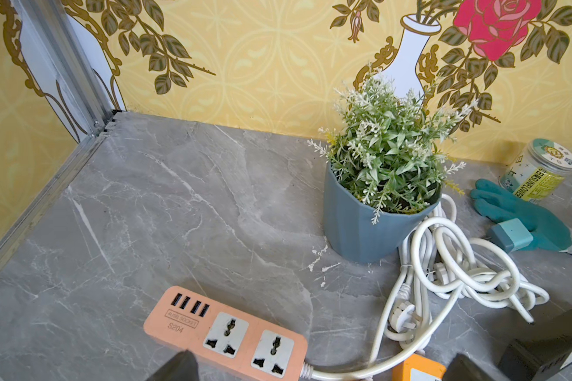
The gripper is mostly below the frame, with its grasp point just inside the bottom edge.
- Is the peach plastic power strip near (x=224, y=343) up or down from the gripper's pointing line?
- Shift down.
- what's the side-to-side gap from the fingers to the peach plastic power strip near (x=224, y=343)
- Estimate: 3.5 inches to the left.
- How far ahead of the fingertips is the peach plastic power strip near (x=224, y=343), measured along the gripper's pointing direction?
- Approximately 4.4 inches.
